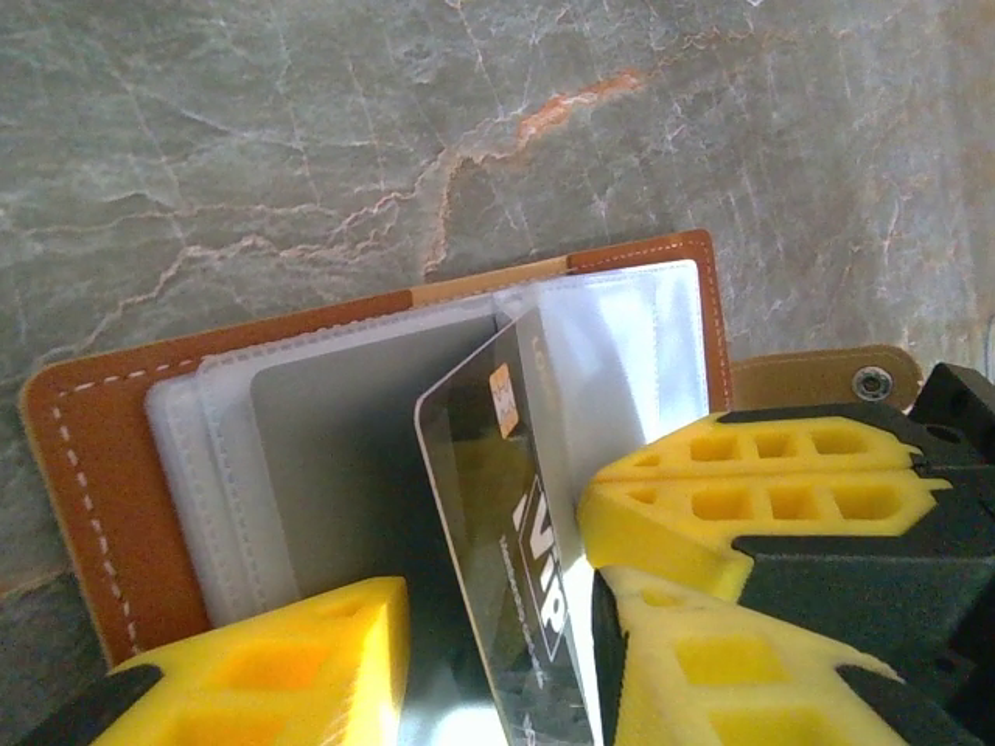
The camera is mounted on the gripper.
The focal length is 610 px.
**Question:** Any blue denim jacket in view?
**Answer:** no

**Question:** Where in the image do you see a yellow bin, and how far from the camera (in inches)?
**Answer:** This photo doesn't show any yellow bin.

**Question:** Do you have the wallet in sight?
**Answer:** yes

